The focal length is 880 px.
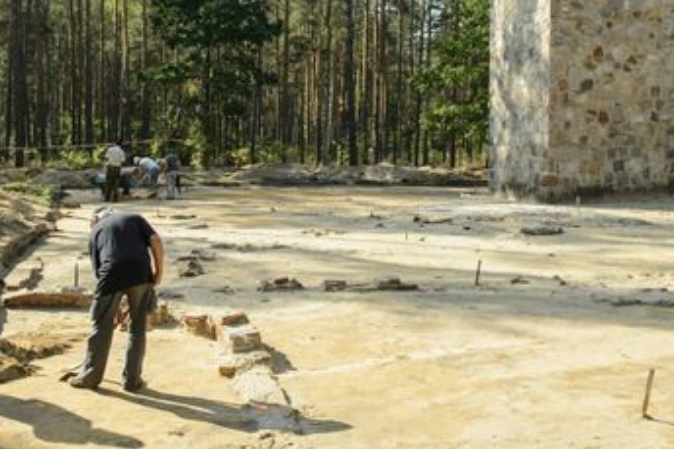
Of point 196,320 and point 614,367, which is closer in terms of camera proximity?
point 614,367

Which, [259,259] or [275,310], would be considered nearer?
[275,310]

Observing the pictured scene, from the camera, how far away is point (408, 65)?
4946 centimetres

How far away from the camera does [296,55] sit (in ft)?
156

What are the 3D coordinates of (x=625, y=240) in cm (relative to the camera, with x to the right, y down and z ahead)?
(466, 24, 1451)

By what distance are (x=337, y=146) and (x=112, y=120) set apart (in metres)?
12.3

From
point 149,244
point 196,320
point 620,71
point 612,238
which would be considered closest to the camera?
point 149,244

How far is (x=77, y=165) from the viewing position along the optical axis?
28.9 m

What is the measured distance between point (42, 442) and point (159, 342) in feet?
8.38

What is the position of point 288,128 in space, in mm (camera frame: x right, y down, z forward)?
(-2838, -5662, 51679)

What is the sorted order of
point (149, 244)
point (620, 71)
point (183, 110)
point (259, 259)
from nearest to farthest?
1. point (149, 244)
2. point (259, 259)
3. point (620, 71)
4. point (183, 110)

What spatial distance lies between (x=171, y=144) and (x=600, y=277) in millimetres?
25031

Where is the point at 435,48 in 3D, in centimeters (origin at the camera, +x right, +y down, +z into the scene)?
(350, -626, 3127)

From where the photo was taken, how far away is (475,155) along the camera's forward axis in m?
45.8

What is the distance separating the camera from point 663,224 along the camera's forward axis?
16641mm

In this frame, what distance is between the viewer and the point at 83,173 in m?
26.4

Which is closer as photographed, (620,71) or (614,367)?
(614,367)

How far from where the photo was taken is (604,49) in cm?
2084

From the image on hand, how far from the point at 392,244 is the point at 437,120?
19994 millimetres

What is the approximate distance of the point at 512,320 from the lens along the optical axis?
26.7ft

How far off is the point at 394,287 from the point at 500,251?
3.79 meters

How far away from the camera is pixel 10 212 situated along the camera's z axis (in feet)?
50.9

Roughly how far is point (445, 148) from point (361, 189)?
20.1 metres
